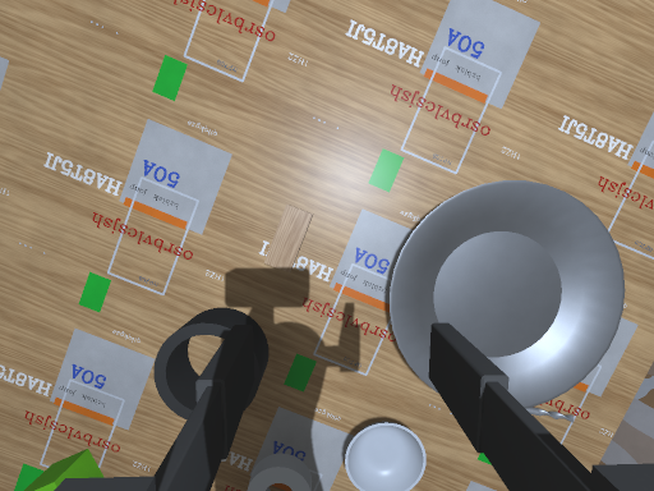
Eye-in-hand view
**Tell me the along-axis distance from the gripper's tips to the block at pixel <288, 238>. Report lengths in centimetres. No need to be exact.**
20 cm from the fingertips.

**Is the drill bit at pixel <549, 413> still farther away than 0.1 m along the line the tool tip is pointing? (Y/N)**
Y

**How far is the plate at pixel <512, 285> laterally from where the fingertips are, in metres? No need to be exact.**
It comes to 0.20 m to the right.

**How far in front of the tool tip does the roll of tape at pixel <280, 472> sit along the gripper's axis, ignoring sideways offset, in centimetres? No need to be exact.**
19 cm along the approach axis.

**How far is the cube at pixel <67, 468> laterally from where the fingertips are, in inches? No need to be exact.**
About 10 in to the left.

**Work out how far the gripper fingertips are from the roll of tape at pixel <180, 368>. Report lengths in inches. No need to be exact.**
That's about 11 in.

